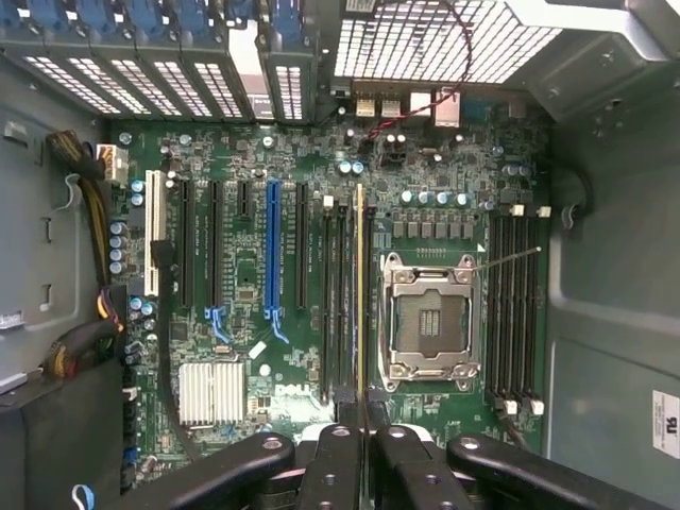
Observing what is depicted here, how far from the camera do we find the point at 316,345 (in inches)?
12.09

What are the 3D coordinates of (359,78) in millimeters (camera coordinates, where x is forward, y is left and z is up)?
(270, -14, 118)

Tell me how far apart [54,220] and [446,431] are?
0.987 feet

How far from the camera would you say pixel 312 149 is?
0.304 metres

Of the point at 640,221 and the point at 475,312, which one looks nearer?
the point at 640,221

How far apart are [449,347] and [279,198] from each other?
0.545 feet

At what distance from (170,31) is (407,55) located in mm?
126

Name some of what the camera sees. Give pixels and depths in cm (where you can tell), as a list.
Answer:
- empty processor socket (429,319): 31.0 cm
- ram (361,298)

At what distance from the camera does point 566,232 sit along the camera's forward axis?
30.4 centimetres

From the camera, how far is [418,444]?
103 mm

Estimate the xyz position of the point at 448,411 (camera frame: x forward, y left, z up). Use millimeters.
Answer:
(315, -83, -114)

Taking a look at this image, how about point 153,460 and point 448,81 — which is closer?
point 448,81

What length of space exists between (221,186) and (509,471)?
0.257m

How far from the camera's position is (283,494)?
0.096 metres

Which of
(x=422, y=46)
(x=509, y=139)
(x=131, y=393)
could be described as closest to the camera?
(x=422, y=46)

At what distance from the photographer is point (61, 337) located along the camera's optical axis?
0.232 metres

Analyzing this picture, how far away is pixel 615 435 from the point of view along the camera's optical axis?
0.248 m

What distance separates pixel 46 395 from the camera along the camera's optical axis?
0.655 ft
